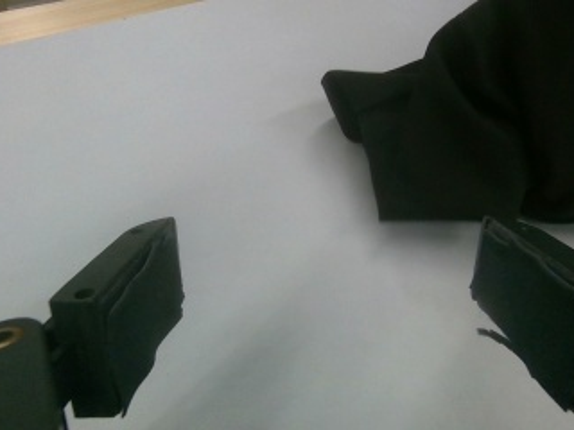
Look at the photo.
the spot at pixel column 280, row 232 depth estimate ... 18 centimetres
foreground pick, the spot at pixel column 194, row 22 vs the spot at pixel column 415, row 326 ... The spot at pixel column 415, row 326
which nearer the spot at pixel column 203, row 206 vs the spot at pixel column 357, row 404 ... The spot at pixel column 357, row 404
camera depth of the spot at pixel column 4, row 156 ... 20 centimetres
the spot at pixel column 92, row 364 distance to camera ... 6 centimetres
